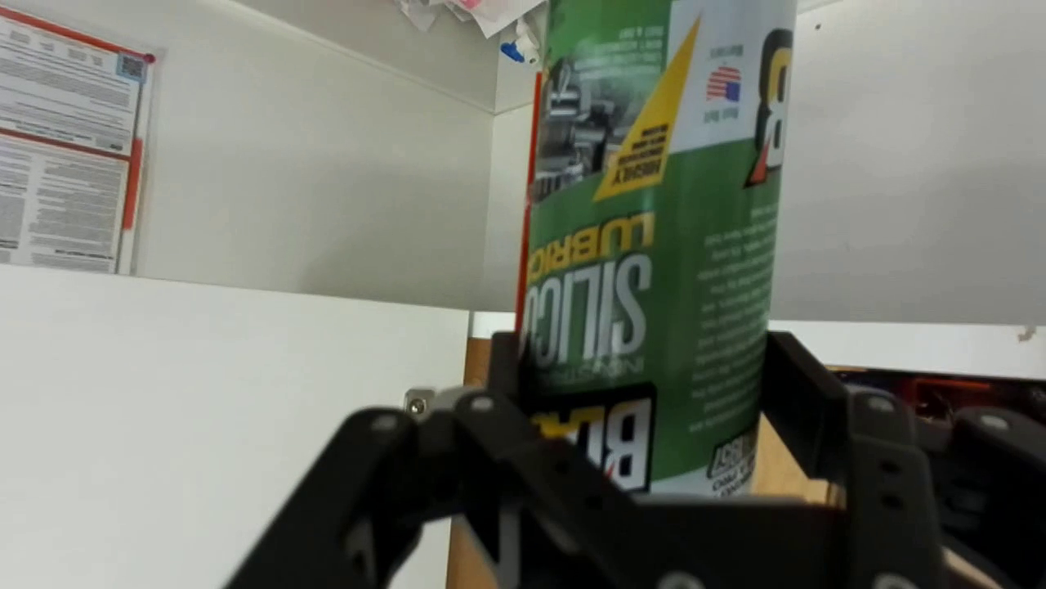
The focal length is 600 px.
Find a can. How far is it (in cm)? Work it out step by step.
Position in the image: (663, 107)
Edges: (529, 229), (773, 251)
Size in the image = √((773 − 529)² + (251 − 229)²) = 245 px
True size ≈ 5.6 cm
Depth = focal length × true size / size in the image = 600 × 5.6 / 245 = 13.7 cm
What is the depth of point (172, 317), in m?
0.343
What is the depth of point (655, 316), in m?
0.128
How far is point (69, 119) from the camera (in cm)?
58.6
